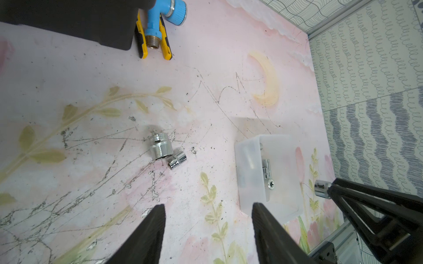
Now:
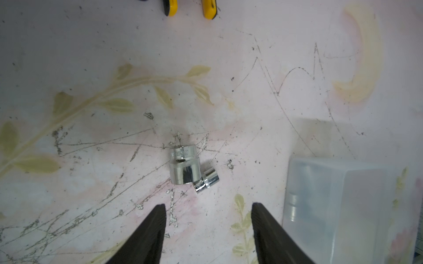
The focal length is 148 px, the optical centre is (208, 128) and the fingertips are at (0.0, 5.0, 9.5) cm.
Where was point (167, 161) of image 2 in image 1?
[147, 150]
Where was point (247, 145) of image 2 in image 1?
[204, 136]
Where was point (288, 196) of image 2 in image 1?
[238, 171]
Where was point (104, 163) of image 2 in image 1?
[100, 153]
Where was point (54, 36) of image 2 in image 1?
[66, 70]
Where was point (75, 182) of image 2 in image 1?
[77, 169]
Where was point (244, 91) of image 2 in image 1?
[196, 101]
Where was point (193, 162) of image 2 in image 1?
[166, 142]
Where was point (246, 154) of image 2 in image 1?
[204, 143]
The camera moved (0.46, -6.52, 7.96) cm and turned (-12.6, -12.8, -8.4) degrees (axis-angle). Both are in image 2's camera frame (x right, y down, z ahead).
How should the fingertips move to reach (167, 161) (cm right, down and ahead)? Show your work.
Match in image 1: (147, 150)
Lens distortion: small
Without the rotation = (147, 150) rotated by (12.6, 12.8, 8.4) degrees = (183, 111)
Parallax in y = 111 - 161 = -50 px
Pixels from centre = 111 - 128 = -17 px
Depth = (focal length * move down - pixels from centre * move ahead) / parallax = (148 * (-6.52) - (-17) * 7.96) / (-50) = (-964.96 - (-135.32)) / (-50) = -829.64 / (-50) = 16.6 cm
Right of the camera: about -4.6 cm
Down from the camera: about 3.4 cm
Offset = (right, down, depth) - fingertips = (-4.6, 3.4, 16.6) - (0.0, 5.0, 9.5) = (-4.6, -1.6, 7.1) cm
Between the fingers? no
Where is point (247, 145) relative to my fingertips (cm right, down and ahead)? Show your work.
Match in image 1: (204, 136)
Lens distortion: small
Without the rotation = (204, 136) rotated by (12.6, 12.8, 8.4) degrees = (239, 105)
Parallax in y = 105 - 145 = -40 px
Pixels from centre = 105 - 128 = -23 px
Depth = (focal length * move down - pixels from centre * move ahead) / parallax = (148 * (-6.52) - (-23) * 7.96) / (-40) = (-964.96 - (-183.08)) / (-40) = -781.88 / (-40) = 19.5 cm
Right of the camera: about 5.2 cm
Down from the camera: about 2.1 cm
Offset = (right, down, depth) - fingertips = (5.2, 2.1, 19.5) - (0.0, 5.0, 9.5) = (5.2, -2.9, 10.0) cm
Between the fingers? no
